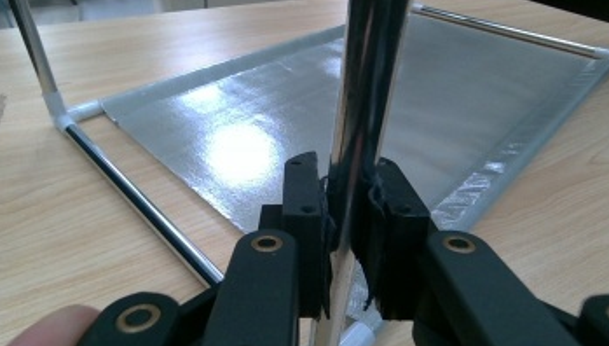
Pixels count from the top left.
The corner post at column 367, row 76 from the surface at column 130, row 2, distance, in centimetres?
around 345.5 cm
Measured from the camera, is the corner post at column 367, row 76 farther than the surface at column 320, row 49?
no
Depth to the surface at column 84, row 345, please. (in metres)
around 0.053 m
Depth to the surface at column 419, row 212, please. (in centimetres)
around 7.9 cm
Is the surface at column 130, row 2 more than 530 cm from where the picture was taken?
no
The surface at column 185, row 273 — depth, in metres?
around 0.180 m
